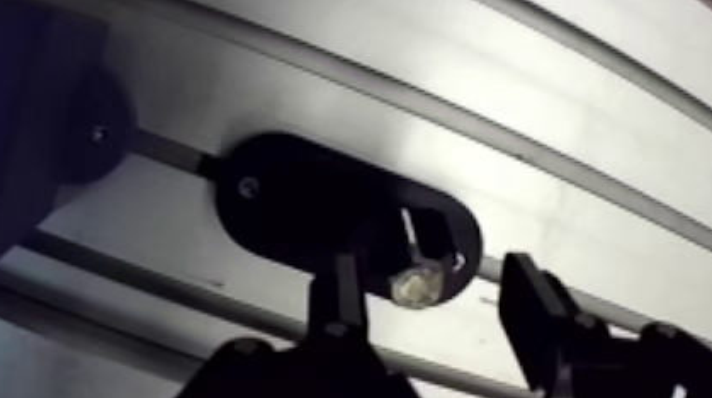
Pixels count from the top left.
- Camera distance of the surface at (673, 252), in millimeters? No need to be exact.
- 275 mm
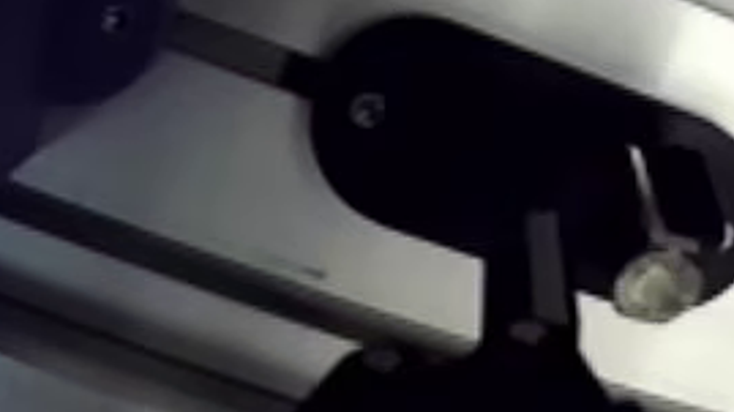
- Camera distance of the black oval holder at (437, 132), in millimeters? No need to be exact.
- 215 mm
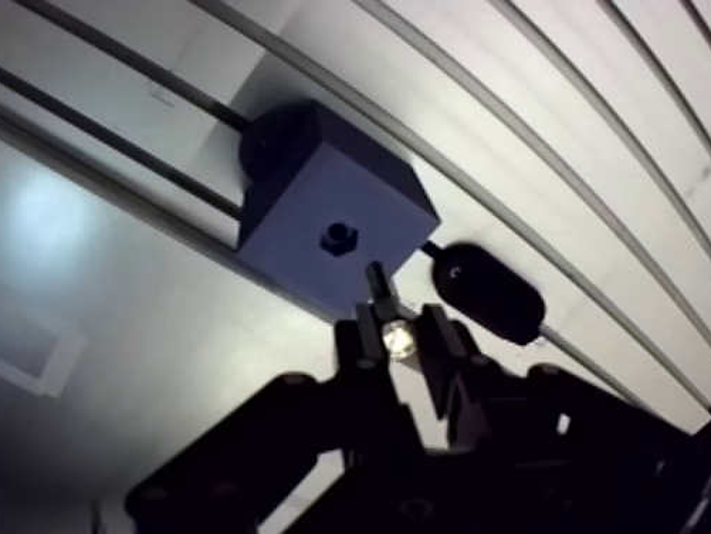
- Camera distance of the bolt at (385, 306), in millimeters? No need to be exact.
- 178 mm
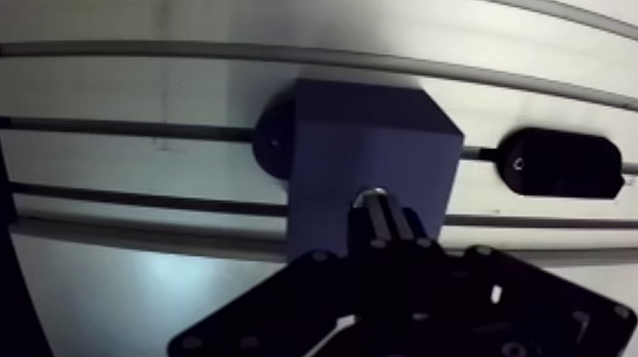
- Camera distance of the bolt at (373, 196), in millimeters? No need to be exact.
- 176 mm
